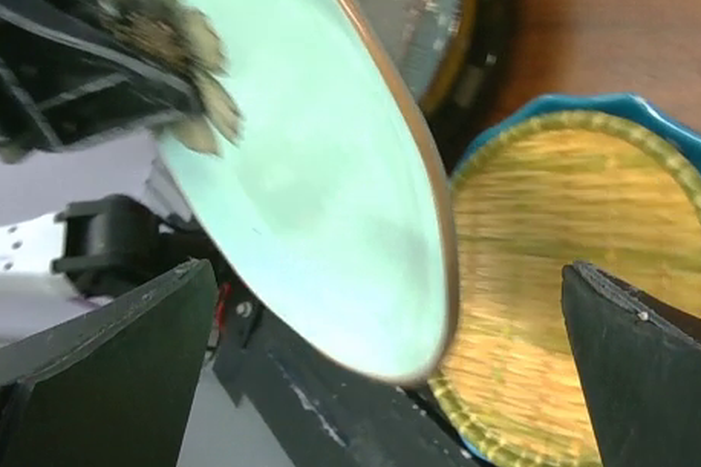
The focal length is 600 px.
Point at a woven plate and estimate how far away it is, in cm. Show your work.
Pixel: (573, 186)
Endpoints: (452, 421), (678, 153)
Size in the image = √((678 − 452)² + (421 − 153)²) = 351 px
Real size ≈ 17.6 cm
Depth = focal length × real size ÷ size in the image = 600 × 17.6 ÷ 351 = 30.1 cm
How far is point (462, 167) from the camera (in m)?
0.35
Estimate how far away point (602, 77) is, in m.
0.33
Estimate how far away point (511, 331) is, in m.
0.32
